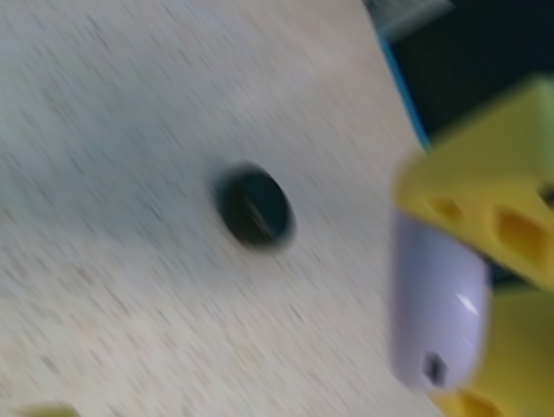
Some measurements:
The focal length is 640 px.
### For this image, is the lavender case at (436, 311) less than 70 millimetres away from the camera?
no

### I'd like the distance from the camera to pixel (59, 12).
308 millimetres

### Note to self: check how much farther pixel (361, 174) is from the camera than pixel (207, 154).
187 millimetres

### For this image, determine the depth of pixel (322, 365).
369 millimetres

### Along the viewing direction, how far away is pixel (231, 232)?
350 millimetres

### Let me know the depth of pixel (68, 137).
278 millimetres

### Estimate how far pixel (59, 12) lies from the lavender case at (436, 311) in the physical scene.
254 millimetres

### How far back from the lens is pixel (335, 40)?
647 millimetres

